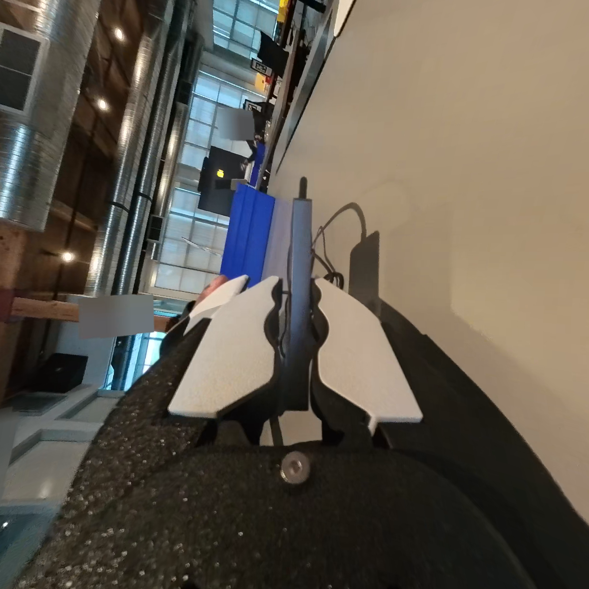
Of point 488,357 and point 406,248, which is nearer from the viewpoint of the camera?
point 488,357

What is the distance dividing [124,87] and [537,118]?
643.6 centimetres

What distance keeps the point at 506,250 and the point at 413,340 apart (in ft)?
0.162

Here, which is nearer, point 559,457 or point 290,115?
point 559,457

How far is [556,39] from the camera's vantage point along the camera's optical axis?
0.078 meters

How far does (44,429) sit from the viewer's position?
2.573 meters

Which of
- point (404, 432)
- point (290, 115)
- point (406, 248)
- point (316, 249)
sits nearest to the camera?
point (404, 432)

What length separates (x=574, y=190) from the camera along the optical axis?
0.067 m

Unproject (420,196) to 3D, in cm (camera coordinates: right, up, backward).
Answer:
(6.3, 4.9, -12.4)

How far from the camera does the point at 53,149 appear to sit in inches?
90.12

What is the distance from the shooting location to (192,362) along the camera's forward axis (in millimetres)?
75

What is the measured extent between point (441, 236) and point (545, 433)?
0.075 m

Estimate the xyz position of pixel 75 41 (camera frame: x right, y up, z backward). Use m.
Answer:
(-2.040, 2.357, -2.300)

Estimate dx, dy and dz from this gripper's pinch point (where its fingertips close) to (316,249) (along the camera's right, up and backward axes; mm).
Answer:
(23, 37, -120)

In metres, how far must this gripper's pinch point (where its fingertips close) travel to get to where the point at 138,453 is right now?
0.106

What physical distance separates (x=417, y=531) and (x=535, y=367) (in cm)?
5.6

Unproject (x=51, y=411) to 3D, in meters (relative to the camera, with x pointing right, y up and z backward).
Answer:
(-2.876, -1.388, -2.924)

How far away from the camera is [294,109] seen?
0.615 meters

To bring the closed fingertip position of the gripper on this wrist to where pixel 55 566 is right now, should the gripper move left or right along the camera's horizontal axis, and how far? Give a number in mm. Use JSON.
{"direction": "left", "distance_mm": 37}

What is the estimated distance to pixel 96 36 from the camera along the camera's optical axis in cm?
337.2

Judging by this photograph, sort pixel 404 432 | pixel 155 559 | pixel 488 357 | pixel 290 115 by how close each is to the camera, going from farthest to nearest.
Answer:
pixel 290 115, pixel 488 357, pixel 404 432, pixel 155 559

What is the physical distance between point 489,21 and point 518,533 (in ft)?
0.564

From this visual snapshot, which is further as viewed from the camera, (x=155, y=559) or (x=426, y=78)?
(x=426, y=78)

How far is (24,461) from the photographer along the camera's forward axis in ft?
7.420

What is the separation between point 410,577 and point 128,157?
18.956 feet

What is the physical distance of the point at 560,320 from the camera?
65 millimetres

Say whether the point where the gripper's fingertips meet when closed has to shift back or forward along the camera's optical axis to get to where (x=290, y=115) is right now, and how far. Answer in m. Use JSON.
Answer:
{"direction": "forward", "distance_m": 0.534}
